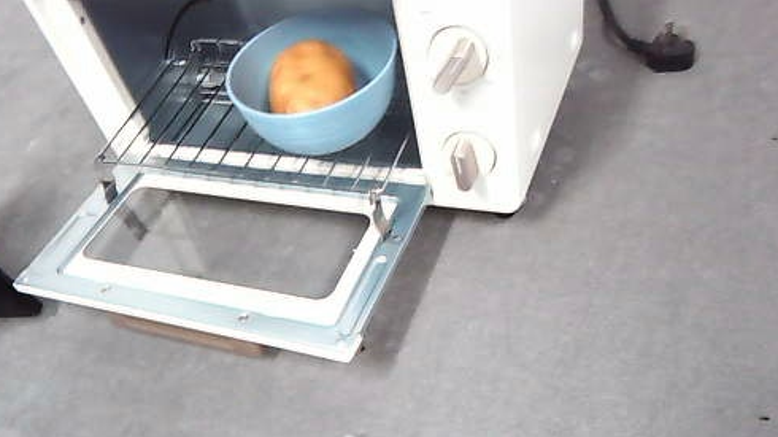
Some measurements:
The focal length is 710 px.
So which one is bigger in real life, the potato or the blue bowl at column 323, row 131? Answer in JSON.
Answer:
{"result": "blue bowl"}
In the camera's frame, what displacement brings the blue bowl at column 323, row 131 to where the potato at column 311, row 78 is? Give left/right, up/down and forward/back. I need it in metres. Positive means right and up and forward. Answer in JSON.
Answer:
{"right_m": -0.007, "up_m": 0.034, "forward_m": -0.002}
